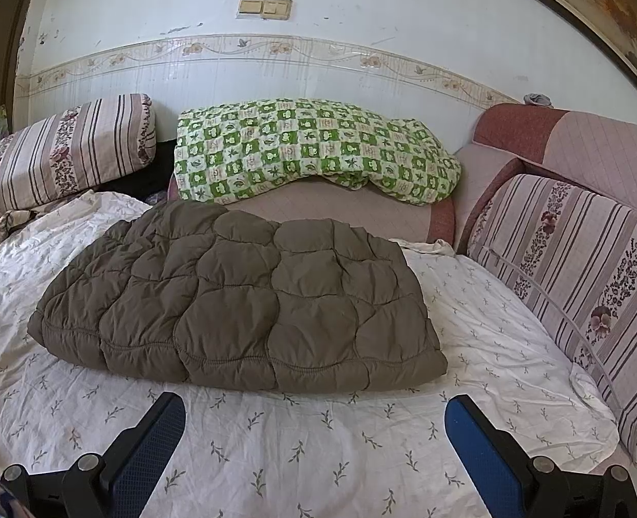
Of the two, the green checked quilt at x=310, y=150 and the brown quilted padded jacket at x=243, y=309, the farther is the green checked quilt.
The z-distance from the camera to the white leaf-print sheet at x=300, y=468 is 21.6 cm.
Ranking the spot at x=314, y=158 and the spot at x=501, y=487 by depth, the farther comes out as the spot at x=314, y=158.
Measured from the camera, the spot at x=83, y=285 is 29.3 cm away.
Looking through the camera, the spot at x=213, y=118 is about 73.7 cm away.
Looking through the camera, the spot at x=535, y=257 is about 60.9 cm away.
